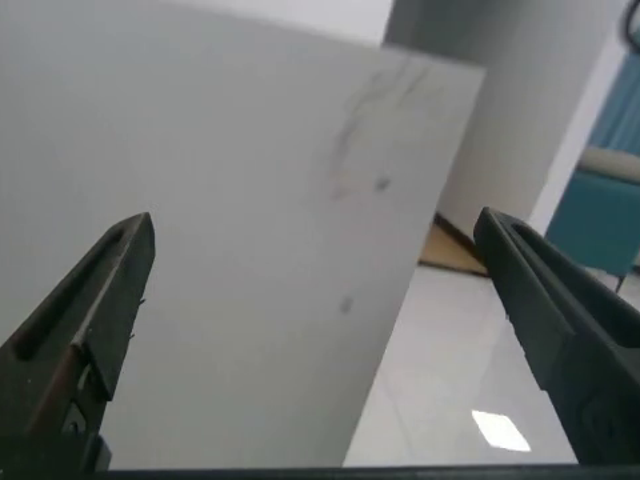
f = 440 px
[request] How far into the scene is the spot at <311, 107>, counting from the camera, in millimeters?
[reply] 374
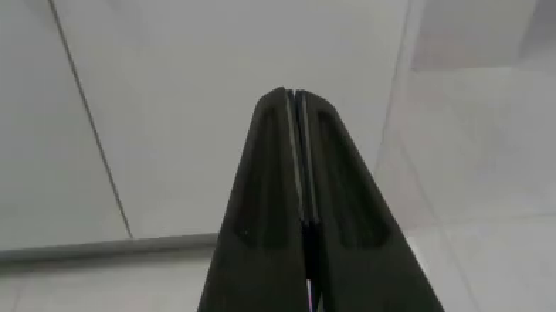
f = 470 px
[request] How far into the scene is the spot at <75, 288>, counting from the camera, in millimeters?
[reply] 805
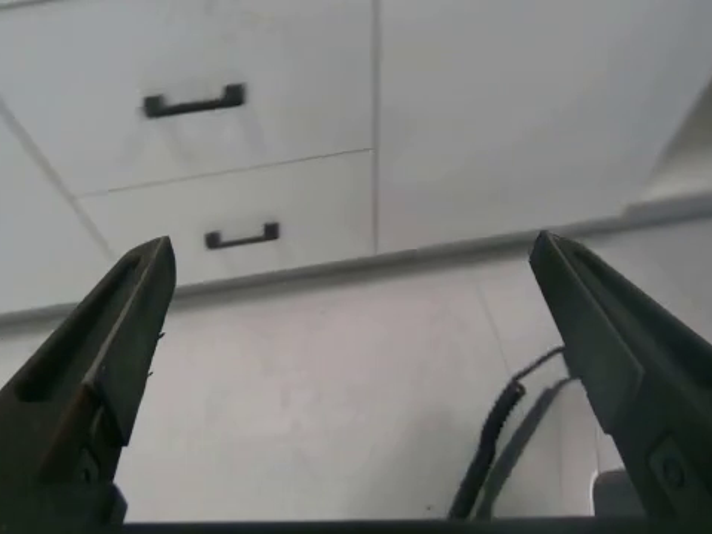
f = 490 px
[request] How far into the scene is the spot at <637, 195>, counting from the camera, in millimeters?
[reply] 770
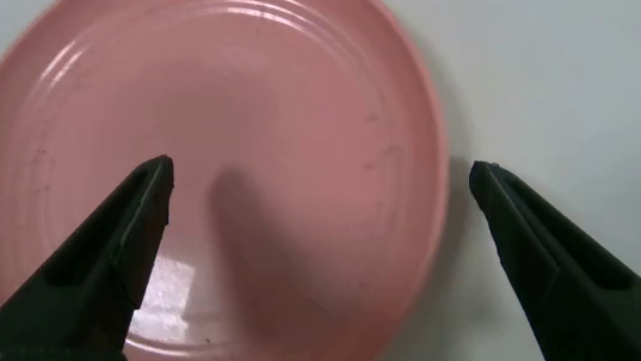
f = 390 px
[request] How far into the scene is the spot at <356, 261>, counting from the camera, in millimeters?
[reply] 148
